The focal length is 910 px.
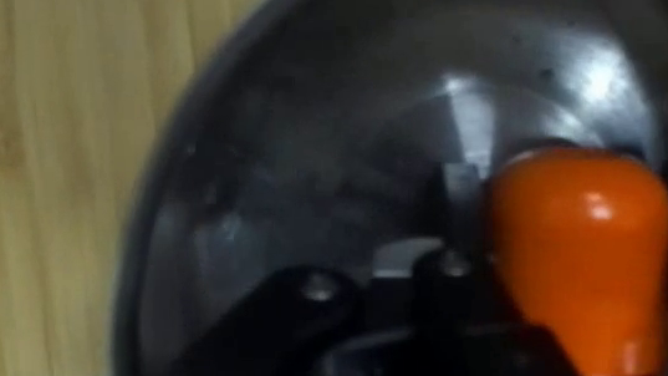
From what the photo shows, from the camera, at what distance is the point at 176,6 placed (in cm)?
16.6

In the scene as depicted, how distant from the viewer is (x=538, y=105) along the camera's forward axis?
0.164 m

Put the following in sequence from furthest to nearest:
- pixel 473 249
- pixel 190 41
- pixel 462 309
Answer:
pixel 190 41 > pixel 473 249 > pixel 462 309

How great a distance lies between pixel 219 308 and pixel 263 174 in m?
0.024

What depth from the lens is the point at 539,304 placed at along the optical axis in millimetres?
144

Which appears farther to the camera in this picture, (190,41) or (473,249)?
(190,41)

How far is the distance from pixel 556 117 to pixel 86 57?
0.086 meters

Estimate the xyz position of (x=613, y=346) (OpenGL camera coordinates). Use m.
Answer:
(0.044, -0.025, -0.144)

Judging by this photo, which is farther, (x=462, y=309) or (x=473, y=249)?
(x=473, y=249)

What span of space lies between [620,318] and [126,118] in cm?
9.3

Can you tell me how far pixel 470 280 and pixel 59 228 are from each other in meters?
0.085

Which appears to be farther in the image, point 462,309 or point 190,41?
point 190,41

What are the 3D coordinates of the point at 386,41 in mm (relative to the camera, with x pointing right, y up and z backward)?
(9, 26, -157)

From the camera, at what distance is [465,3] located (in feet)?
0.509

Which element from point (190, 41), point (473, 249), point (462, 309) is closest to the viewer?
point (462, 309)

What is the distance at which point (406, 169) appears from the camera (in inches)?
6.56

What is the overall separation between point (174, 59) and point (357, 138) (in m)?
0.037

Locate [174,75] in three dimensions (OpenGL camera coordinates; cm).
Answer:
(-2.9, 2.1, -16.9)

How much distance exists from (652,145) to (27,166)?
11.5 centimetres

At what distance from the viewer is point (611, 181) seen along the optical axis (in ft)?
0.471

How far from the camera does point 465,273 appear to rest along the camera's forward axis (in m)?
0.124

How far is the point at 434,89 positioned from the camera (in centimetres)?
16.3

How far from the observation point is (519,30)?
158 mm
